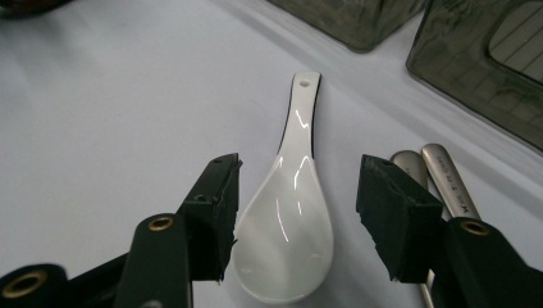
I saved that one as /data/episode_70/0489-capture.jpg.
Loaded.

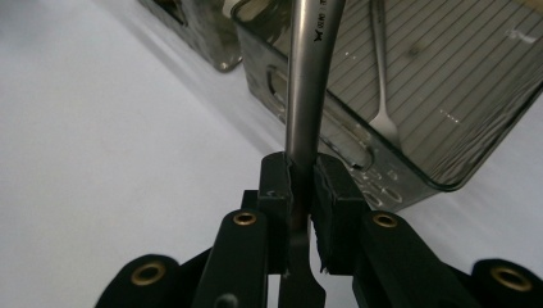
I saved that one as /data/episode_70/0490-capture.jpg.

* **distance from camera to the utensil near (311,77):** 77 mm
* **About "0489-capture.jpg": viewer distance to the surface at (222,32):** 215 mm
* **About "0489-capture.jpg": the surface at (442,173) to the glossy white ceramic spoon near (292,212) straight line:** 74 mm
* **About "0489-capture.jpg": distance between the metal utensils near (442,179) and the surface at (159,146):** 154 mm
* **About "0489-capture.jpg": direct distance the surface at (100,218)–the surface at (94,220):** 4 mm
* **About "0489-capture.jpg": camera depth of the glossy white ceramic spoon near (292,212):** 126 mm
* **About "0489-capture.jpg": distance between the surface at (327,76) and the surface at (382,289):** 123 mm
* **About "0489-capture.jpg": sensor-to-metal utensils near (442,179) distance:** 131 mm
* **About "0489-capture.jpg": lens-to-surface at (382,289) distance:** 114 mm
